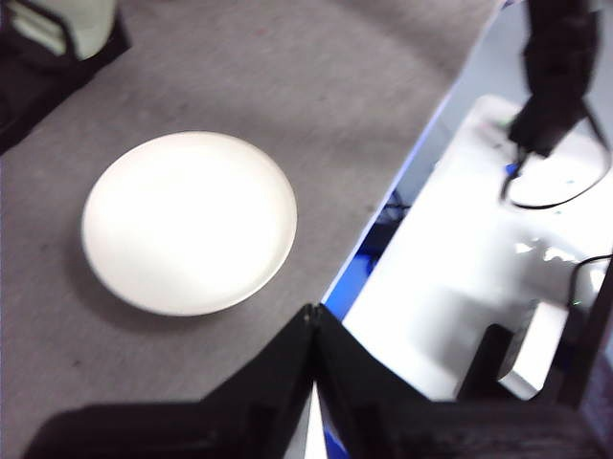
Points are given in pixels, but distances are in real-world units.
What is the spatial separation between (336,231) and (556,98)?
0.899ft

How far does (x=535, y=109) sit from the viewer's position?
49.8 cm

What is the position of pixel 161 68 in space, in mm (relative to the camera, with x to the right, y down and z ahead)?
(-185, -197, 532)

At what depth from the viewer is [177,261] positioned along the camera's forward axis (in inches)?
16.73

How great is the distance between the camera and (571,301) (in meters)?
0.458

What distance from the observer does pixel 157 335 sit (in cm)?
39.8

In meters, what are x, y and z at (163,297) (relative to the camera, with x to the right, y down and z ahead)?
(-0.139, 0.063, 0.404)

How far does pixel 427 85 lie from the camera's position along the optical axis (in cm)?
56.8

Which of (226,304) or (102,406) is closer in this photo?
(102,406)

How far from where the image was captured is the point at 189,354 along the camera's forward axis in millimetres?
394

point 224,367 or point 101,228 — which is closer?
point 224,367

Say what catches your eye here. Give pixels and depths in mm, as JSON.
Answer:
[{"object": "yellow plate", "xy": [189, 222], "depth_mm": 445}]

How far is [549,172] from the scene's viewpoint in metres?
0.535

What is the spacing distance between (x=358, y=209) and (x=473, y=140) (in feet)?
0.624

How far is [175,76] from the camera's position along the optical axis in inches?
20.79

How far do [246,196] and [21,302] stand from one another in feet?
0.754

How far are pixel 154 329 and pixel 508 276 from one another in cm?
36.3
